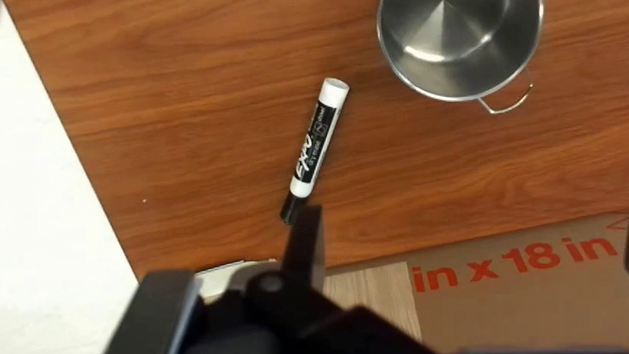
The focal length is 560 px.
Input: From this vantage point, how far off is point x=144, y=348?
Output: 9.9 cm
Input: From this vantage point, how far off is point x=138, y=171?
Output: 43.7 cm
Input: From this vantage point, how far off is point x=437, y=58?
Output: 36.5 cm
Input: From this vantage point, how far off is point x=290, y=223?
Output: 43.5 cm
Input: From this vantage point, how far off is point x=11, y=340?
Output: 155.1 cm
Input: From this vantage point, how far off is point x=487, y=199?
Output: 43.1 cm
